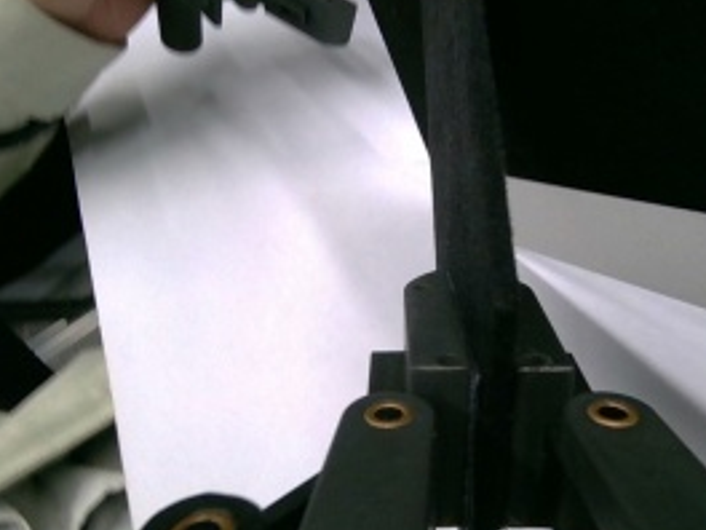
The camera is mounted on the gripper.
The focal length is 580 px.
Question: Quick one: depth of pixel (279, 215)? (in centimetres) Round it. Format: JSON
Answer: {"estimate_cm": 28}

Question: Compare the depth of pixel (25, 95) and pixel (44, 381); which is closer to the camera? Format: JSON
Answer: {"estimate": "pixel (25, 95)"}

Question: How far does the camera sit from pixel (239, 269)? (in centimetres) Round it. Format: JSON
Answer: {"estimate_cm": 27}

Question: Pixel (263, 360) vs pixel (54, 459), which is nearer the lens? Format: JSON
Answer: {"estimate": "pixel (263, 360)"}

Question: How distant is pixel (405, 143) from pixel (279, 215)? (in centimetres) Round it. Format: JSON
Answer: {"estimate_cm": 7}

